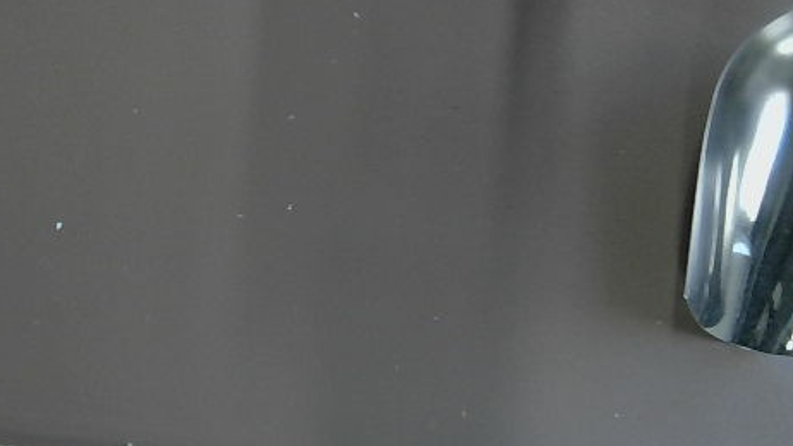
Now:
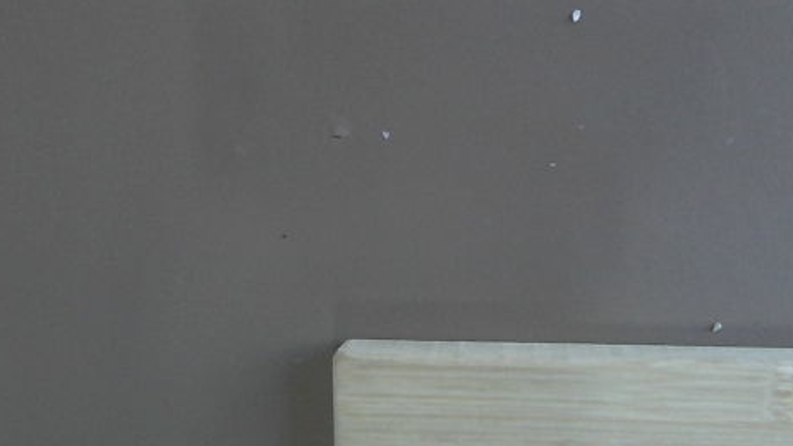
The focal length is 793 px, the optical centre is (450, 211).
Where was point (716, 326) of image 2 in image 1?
[128, 445]
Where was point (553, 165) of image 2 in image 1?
[35, 323]
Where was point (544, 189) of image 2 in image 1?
[28, 339]
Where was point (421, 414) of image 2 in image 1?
out of view
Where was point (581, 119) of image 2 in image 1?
[55, 294]
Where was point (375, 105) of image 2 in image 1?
out of view
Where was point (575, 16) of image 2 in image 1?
[58, 226]
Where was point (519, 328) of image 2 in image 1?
[2, 435]
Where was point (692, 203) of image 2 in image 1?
[120, 357]
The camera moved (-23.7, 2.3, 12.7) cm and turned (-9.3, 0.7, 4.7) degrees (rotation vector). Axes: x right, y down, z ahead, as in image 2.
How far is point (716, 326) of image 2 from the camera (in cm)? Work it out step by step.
Same point in image 1: (128, 445)
Lens distortion: small
Without the rotation = (128, 445) rotated by (9.3, -0.7, -4.7) degrees = (143, 336)
Disparity in x = 143 − 716 = -573 px
Pixels from centre = 143 − 450 = -307 px
Depth = (focal length × move right − pixels from centre × move ahead) / disparity = (793 × (-23.7) − (-307) × 12.7) / (-573) = (-18794.1 − (-3898.9)) / (-573) = -14895.2 / (-573) = 26.0 cm
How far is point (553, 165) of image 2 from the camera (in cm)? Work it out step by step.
Same point in image 1: (35, 323)
Lens distortion: small
Without the rotation = (35, 323) rotated by (9.3, -0.7, -4.7) degrees = (33, 228)
Disparity in x = 33 − 553 = -520 px
Pixels from centre = 33 − 450 = -417 px
Depth = (focal length × move right − pixels from centre × move ahead) / disparity = (793 × (-23.7) − (-417) × 12.7) / (-520) = (-18794.1 − (-5295.9)) / (-520) = -13498.2 / (-520) = 26.0 cm
